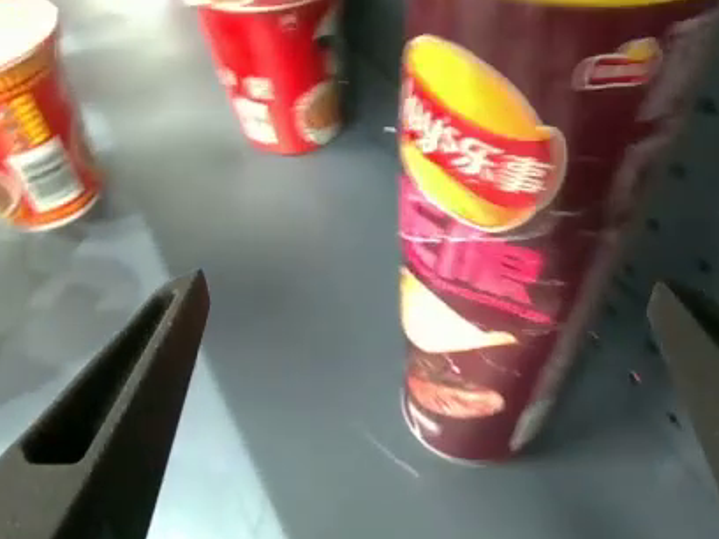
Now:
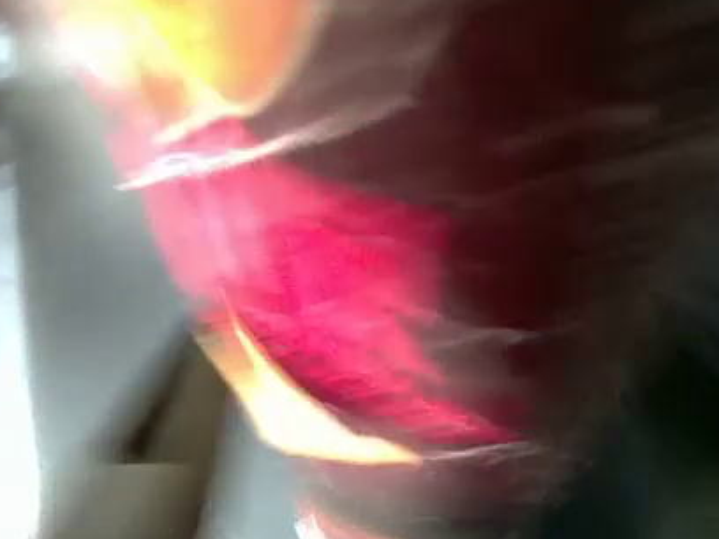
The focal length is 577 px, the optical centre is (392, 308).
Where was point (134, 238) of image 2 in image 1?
[248, 265]
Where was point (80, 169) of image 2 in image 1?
[192, 218]
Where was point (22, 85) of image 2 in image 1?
[123, 154]
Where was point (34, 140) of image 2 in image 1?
[148, 197]
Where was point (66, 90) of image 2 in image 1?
[160, 157]
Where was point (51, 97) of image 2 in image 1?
[151, 163]
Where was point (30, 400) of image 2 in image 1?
[206, 374]
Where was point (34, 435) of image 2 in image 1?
[216, 395]
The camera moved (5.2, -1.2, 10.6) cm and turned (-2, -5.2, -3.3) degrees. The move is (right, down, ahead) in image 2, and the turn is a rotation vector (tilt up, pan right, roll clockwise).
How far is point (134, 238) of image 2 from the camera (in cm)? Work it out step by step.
Match in image 1: (248, 265)
Lens distortion: small
Corrected for the turn = (248, 265) rotated by (2, 5.2, 3.3) degrees = (305, 239)
Disparity in x = 305 - 134 = 171 px
Pixels from centre = 305 - 392 = -87 px
Depth = (focal length * move right - pixels from centre * move ahead) / disparity = (577 * 5.2 - (-87) * 10.6) / 171 = (3000.4 - (-922.2)) / 171 = 3922.6 / 171 = 22.9 cm
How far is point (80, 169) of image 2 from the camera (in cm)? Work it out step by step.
Match in image 1: (192, 218)
Lens distortion: small
Corrected for the turn = (192, 218) rotated by (2, 5.2, 3.3) degrees = (254, 190)
Disparity in x = 254 - 80 = 174 px
Pixels from centre = 254 - 392 = -138 px
Depth = (focal length * move right - pixels from centre * move ahead) / disparity = (577 * 5.2 - (-138) * 10.6) / 174 = (3000.4 - (-1462.8)) / 174 = 4463.2 / 174 = 25.7 cm
